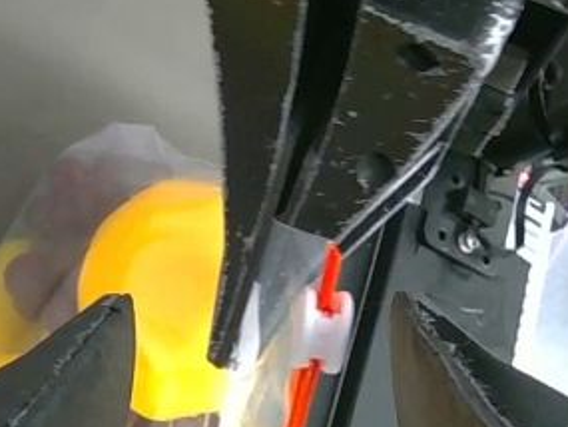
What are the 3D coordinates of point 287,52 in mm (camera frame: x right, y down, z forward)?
(1, -29, 139)

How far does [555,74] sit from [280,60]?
33.7 cm

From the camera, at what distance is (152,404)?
0.220 m

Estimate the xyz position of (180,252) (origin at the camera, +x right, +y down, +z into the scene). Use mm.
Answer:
(-31, 12, 230)

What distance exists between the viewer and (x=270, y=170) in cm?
16.3

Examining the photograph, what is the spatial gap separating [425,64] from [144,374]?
0.133m

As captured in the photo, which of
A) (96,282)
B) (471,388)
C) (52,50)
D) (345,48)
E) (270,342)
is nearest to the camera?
(471,388)

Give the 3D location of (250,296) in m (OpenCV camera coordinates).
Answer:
(-0.008, 0.020, 0.184)

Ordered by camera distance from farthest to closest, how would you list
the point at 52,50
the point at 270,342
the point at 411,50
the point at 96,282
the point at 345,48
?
the point at 52,50 > the point at 96,282 > the point at 270,342 > the point at 345,48 > the point at 411,50

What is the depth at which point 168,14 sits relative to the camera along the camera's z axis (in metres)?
0.425

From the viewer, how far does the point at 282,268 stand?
17.6 cm

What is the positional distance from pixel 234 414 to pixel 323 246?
52mm

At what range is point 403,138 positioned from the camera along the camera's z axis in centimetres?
14.2

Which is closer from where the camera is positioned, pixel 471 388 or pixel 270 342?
pixel 471 388

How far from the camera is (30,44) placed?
38.0cm

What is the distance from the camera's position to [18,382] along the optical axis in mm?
98

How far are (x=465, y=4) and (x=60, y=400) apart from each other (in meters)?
0.080

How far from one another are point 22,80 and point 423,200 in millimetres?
255

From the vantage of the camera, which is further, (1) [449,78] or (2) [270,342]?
(2) [270,342]

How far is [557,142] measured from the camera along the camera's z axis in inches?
17.83

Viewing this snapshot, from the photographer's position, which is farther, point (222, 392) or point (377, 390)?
point (377, 390)

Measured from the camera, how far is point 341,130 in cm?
14.8

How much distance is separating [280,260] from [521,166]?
37.6cm
